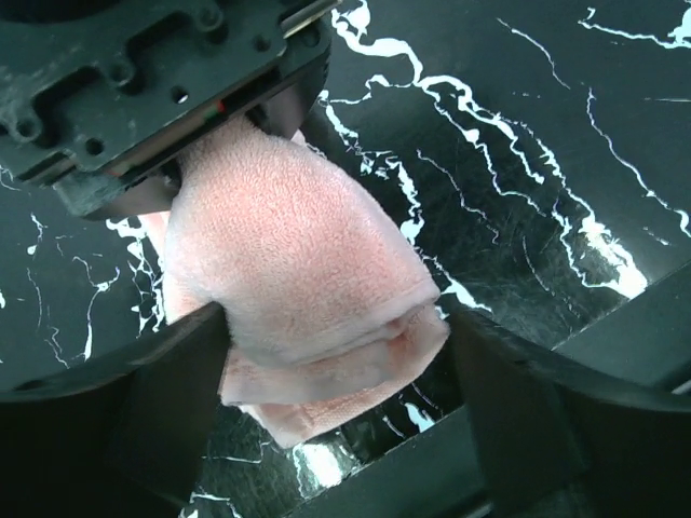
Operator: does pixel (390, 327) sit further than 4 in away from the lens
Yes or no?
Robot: Yes
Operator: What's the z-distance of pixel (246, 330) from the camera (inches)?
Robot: 5.3 in
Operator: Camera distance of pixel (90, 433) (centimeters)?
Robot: 6.8 cm
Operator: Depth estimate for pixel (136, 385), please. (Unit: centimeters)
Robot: 8.3 cm
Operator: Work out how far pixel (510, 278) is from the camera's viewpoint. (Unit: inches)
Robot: 7.4 in
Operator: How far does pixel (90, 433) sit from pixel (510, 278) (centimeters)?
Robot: 16.7 cm
